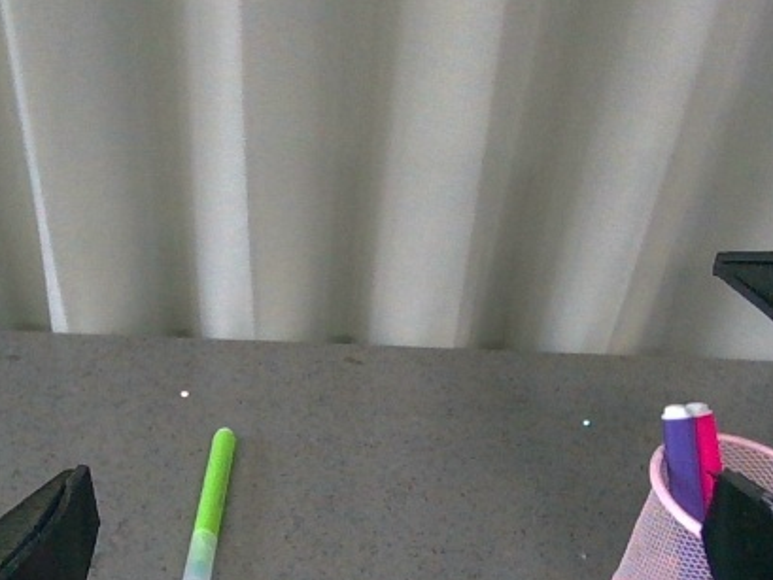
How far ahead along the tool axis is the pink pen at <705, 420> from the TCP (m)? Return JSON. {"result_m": 0.220}
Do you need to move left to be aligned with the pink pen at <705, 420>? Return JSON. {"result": false}
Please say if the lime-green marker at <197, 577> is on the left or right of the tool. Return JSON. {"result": "left"}
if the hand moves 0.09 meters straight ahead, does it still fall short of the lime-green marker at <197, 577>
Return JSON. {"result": true}
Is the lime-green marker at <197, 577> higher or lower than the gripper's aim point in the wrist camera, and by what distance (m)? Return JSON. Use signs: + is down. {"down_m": 0.263}
